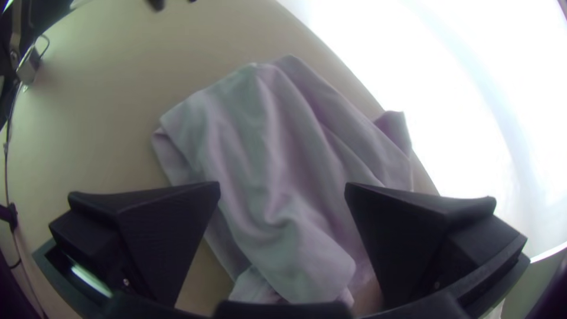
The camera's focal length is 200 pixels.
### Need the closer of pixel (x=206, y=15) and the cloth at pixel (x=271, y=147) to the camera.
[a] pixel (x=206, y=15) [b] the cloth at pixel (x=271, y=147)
[b]

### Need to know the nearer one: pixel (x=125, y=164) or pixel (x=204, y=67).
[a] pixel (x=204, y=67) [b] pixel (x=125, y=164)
[b]

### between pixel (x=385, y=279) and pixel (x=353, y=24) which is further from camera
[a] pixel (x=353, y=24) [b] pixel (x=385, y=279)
[a]

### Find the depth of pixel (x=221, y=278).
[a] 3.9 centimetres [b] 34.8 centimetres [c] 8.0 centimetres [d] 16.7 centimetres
[d]

